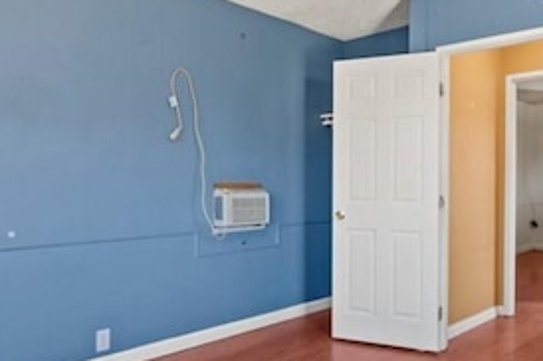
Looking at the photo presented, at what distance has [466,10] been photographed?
342 cm

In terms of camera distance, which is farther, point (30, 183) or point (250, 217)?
point (250, 217)

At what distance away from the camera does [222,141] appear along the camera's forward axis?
4.02 meters

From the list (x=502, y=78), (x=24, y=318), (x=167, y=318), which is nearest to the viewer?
(x=24, y=318)

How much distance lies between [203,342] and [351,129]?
1900 millimetres

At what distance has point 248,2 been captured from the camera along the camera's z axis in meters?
4.10

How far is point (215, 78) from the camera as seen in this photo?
395 cm

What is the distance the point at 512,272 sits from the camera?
4460 mm

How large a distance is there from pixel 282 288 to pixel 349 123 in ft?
5.00

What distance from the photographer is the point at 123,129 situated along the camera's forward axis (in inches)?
135

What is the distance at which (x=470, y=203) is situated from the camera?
13.4 ft

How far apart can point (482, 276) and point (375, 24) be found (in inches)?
93.1

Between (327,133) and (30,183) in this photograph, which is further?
(327,133)

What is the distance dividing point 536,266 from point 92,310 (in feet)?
19.6

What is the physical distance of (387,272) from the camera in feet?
12.4

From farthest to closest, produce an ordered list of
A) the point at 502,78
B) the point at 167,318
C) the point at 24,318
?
the point at 502,78 > the point at 167,318 > the point at 24,318

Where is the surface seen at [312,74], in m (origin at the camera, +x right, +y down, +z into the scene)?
(0.39, -0.98, 4.77)

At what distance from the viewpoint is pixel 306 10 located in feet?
13.9

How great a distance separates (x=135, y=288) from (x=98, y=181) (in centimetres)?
74

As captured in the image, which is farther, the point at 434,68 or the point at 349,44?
the point at 349,44

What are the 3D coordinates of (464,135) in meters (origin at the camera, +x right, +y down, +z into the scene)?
(1.52, -0.35, 3.98)

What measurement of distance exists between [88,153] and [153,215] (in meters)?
0.60

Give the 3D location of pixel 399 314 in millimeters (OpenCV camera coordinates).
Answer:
(930, 955, 3703)
